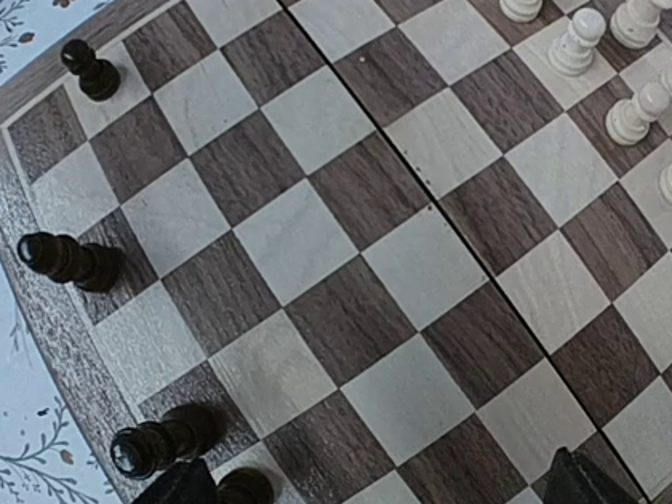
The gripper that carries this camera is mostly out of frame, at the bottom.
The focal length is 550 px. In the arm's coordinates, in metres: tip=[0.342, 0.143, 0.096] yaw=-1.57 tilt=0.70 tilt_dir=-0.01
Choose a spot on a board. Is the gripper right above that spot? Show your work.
Board: pixel (348, 244)
Spot straight below the gripper: (376, 437)
Gap right in the image ~ -0.008 m
Gap up in the image ~ 0.060 m
Image right, in the arm's axes = (cos(yaw), sin(yaw)) = (cos(-1.57), sin(-1.57)) = (0.001, -1.000)
Image up, in the arm's axes = (-sin(yaw), cos(yaw)) = (1.000, 0.001)
Move = gap right * image right + gap up * image up = -0.008 * (0.001, -1.000) + 0.060 * (1.000, 0.001) = (0.060, 0.008) m
Goal = tip + move = (0.342, 0.143) + (0.060, 0.008) = (0.402, 0.151) m
Length of the move = sqrt(0.060**2 + 0.008**2) = 0.061 m
Lined up (within 0.02 m)? 0.061 >= 0.02, so no
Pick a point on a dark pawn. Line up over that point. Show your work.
Dark pawn: pixel (100, 77)
Spot straight below the gripper: (376, 437)
Gap right in the image ~ -0.098 m
Gap up in the image ~ 0.121 m
Image right, in the arm's axes = (cos(yaw), sin(yaw)) = (cos(-1.57), sin(-1.57)) = (0.001, -1.000)
Image up, in the arm's axes = (-sin(yaw), cos(yaw)) = (1.000, 0.001)
Move = gap right * image right + gap up * image up = -0.098 * (0.001, -1.000) + 0.121 * (1.000, 0.001) = (0.121, 0.098) m
Goal = tip + move = (0.342, 0.143) + (0.121, 0.098) = (0.463, 0.241) m
Length of the move = sqrt(0.121**2 + 0.098**2) = 0.156 m
Lined up already (within 0.02 m)? 0.156 >= 0.02, so no
